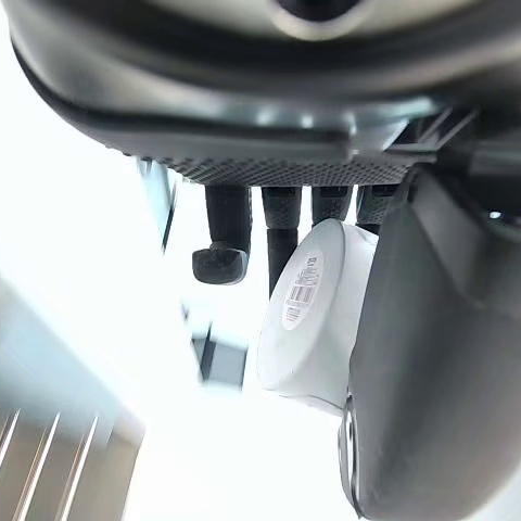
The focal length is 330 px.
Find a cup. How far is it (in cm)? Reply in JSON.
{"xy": [312, 315], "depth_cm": 9.2}
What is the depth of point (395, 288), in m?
0.057
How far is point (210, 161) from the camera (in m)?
0.065
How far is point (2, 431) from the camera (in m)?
0.195
